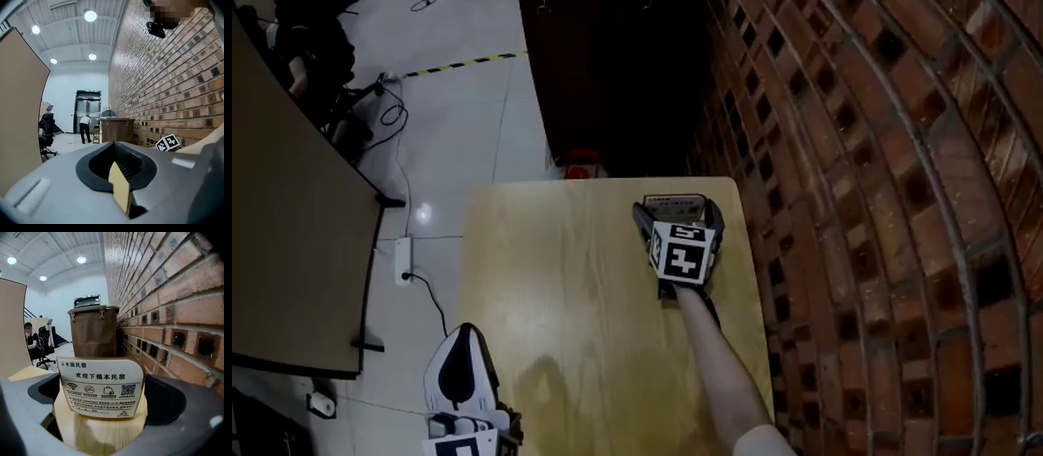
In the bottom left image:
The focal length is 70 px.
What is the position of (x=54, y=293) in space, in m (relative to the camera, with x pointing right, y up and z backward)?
(-4.301, 4.060, -3.156)

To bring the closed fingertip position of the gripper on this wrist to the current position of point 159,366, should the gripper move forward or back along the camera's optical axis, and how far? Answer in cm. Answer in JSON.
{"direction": "forward", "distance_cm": 9.1}

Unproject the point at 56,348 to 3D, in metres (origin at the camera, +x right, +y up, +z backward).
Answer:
(-3.138, -0.256, -2.939)

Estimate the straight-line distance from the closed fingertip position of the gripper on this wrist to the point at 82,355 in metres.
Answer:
0.449

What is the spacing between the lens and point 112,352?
507 millimetres

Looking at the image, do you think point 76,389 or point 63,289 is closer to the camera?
point 76,389

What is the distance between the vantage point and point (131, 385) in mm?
74

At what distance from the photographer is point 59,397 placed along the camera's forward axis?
0.150 meters

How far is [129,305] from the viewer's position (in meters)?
0.437

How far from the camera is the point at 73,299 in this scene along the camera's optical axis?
11.780 feet

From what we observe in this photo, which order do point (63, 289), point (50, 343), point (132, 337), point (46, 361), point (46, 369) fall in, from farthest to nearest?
point (63, 289) > point (50, 343) > point (46, 361) > point (46, 369) > point (132, 337)

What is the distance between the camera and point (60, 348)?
299.4 cm

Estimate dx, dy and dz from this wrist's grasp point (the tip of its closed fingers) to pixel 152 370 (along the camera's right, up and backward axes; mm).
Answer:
(184, -53, -133)

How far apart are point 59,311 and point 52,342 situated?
8.532 ft

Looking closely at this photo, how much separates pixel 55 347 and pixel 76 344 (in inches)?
148.29

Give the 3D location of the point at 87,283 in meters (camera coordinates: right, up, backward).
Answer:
(-1.573, 4.240, -3.404)

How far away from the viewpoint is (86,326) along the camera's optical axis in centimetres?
44.8

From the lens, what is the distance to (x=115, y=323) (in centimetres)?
47.1

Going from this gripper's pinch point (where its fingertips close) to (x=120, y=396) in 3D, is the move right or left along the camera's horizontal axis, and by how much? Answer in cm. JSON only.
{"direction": "right", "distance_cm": 3.7}

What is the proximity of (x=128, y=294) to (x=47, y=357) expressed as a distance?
9.717 feet

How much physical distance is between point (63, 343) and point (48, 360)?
2.891 metres

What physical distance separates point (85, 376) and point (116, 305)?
43.64 inches

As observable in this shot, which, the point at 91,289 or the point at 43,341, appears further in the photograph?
the point at 91,289

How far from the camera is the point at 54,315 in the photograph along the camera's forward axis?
3.609 metres

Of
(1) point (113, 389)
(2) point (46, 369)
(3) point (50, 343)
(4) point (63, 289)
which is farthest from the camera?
(4) point (63, 289)

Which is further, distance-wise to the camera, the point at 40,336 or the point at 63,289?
the point at 63,289

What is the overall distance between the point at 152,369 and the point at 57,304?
6137 millimetres
